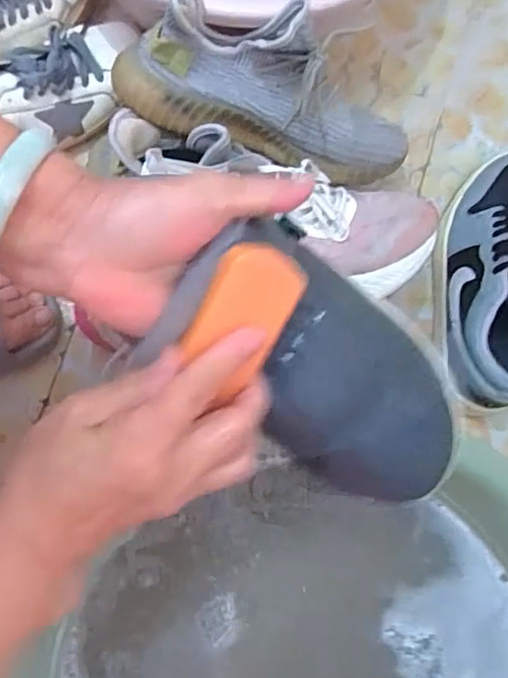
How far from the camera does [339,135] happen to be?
542mm

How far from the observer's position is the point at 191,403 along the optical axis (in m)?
0.268

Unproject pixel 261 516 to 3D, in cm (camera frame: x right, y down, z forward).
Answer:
(0.4, 14.4, 47.6)

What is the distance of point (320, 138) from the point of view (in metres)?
0.539

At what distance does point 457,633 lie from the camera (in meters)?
0.481

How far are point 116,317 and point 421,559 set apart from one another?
342 millimetres

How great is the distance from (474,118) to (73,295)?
55.3cm

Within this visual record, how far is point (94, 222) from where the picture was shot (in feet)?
0.836

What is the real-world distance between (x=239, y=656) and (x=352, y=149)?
17.72 inches

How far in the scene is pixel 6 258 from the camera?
0.852 feet

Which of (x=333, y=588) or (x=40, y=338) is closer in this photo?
(x=333, y=588)

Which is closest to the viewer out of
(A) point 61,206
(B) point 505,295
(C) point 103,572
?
(A) point 61,206

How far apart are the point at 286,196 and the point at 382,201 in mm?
260

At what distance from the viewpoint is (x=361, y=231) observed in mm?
511

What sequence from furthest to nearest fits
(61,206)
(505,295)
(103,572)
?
(505,295) > (103,572) > (61,206)

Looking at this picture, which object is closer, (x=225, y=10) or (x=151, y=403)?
(x=151, y=403)

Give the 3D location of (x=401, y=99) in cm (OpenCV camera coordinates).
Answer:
(16.0, -26.6, 64.8)

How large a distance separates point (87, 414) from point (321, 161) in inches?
14.96

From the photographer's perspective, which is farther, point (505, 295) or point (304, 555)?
point (505, 295)

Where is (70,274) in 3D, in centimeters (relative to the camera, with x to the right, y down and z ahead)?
(-8.9, -3.1, 26.5)

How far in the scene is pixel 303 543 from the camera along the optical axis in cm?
47.4

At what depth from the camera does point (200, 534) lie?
466 mm
